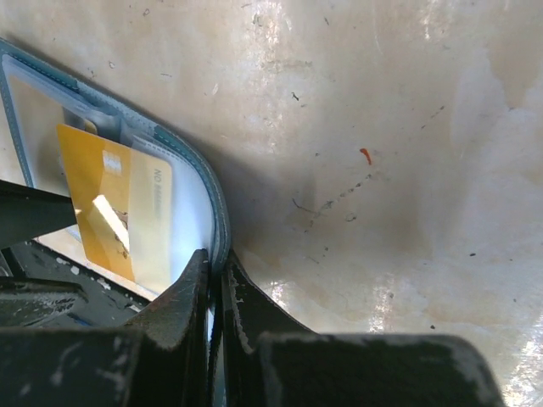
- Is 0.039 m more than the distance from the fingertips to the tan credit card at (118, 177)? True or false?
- false
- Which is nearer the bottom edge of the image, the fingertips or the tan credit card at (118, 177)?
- the fingertips
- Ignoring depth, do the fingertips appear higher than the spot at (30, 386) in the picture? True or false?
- true
